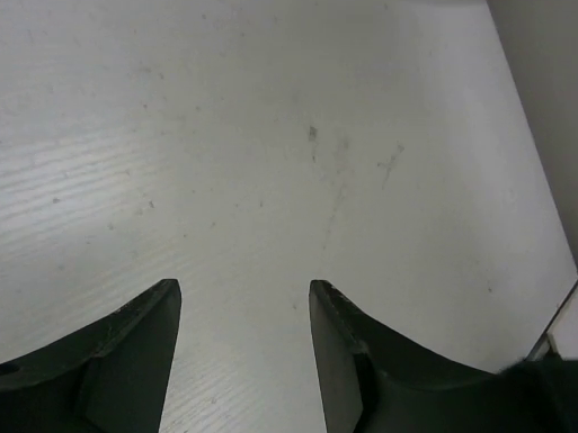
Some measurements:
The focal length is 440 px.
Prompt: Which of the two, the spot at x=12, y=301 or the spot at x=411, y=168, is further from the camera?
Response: spot at x=411, y=168

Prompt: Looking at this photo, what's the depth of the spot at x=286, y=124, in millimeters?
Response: 283

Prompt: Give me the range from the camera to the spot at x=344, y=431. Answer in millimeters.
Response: 93

